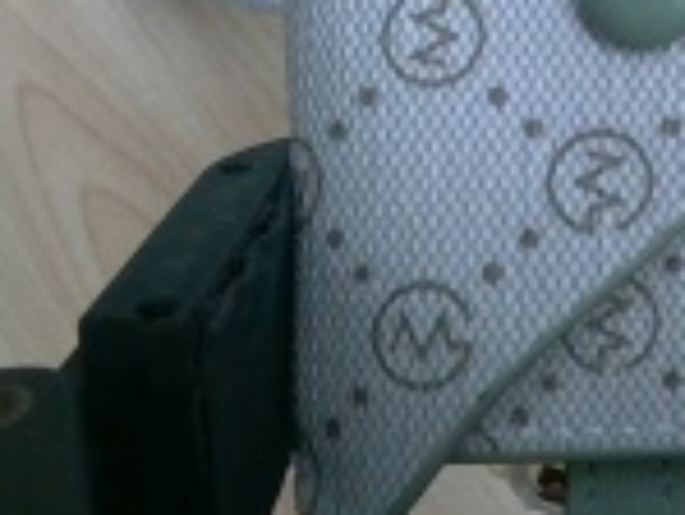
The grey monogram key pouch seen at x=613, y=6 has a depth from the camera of 6.8 cm.
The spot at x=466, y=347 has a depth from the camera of 7.2 cm.
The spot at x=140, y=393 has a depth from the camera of 6.8 cm.
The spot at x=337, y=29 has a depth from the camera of 7.4 cm.
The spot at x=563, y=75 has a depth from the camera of 7.1 cm.
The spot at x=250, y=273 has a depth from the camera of 7.3 cm.
